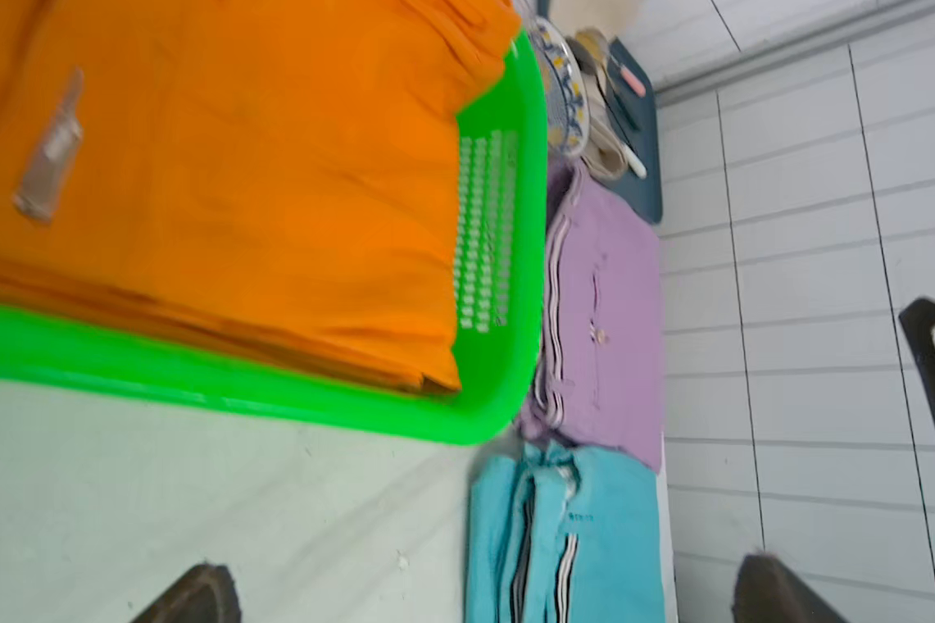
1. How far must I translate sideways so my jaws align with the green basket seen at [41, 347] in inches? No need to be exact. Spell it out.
Left five inches
